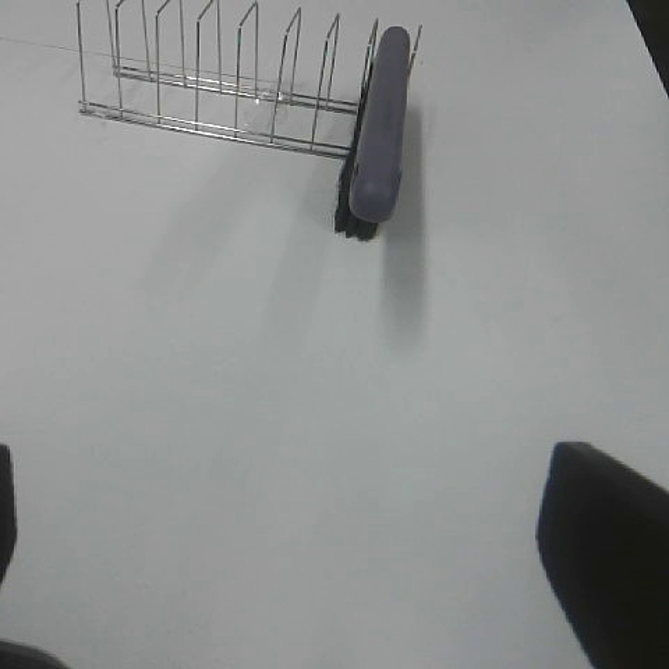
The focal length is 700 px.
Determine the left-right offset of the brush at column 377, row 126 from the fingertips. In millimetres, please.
right by 69
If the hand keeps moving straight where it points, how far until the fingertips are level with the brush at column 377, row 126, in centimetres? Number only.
35.1
